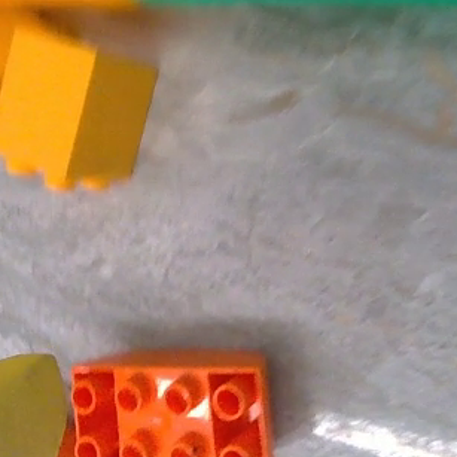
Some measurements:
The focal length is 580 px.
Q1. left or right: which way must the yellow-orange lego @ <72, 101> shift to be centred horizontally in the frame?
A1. Right.

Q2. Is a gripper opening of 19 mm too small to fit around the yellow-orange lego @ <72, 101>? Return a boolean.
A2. True

